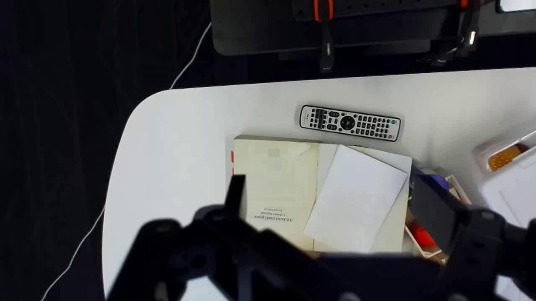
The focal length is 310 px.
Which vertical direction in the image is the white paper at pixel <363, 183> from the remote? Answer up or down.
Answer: down
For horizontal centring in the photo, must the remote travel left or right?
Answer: left
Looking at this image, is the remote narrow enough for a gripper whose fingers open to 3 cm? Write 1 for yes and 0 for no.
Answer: 0
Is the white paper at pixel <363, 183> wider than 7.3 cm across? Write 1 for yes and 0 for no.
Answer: 1
